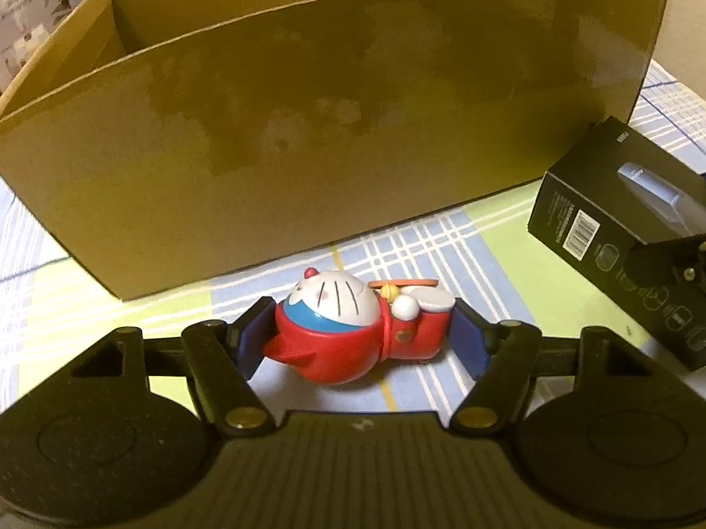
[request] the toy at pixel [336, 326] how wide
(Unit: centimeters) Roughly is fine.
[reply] 4 centimeters
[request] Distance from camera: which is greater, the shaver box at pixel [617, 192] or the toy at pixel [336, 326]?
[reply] the shaver box
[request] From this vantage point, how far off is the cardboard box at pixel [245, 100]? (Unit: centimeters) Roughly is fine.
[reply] 13 centimeters
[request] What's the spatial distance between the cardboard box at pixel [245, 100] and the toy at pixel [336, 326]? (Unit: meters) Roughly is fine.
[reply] 0.08 meters
